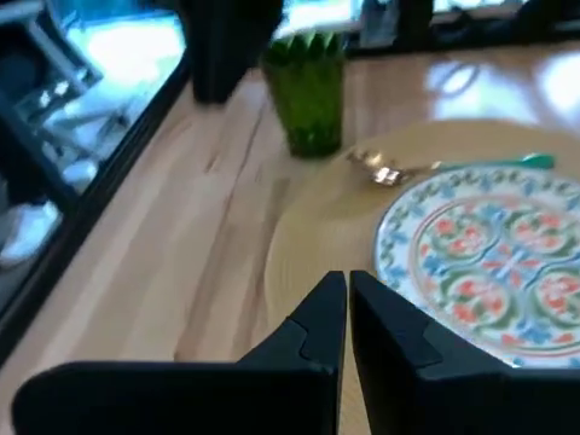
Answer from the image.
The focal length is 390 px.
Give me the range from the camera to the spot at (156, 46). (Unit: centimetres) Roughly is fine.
approximately 284 centimetres
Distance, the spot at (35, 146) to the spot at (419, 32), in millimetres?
approximately 1173 millimetres
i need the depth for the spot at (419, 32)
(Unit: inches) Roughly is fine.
approximately 22 inches
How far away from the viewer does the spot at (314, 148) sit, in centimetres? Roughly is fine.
approximately 42 centimetres
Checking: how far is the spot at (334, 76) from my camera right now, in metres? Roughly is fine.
approximately 0.37 metres
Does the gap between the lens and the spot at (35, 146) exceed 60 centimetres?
yes
